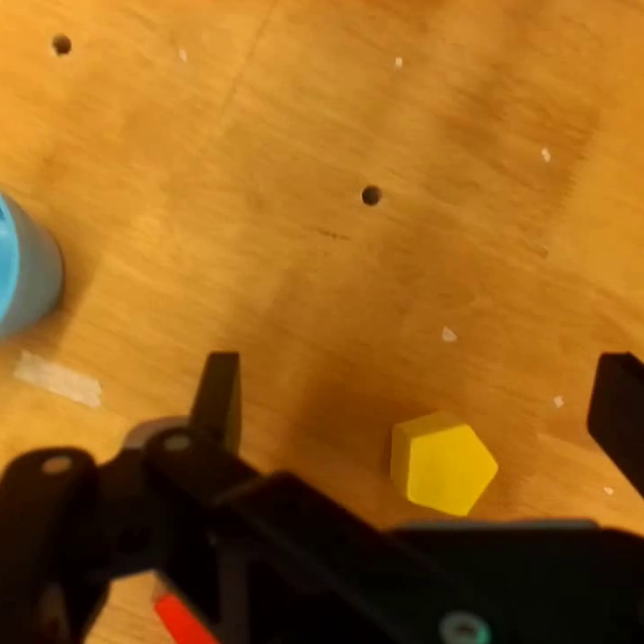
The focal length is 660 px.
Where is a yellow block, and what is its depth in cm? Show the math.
Pixel: (451, 470)
Edge pixels: (409, 501), (464, 422)
Span in pixels = √((464 - 409)² + (501 - 422)²) = 96 px
Physical span ≈ 4.1 cm
Depth = focal length × physical span / span in pixels = 660 × 4.1 / 96 = 28.2 cm
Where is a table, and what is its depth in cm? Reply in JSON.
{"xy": [267, 224], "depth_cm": 32.0}
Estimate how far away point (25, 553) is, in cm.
8.6
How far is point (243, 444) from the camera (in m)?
0.318
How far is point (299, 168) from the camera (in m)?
0.321
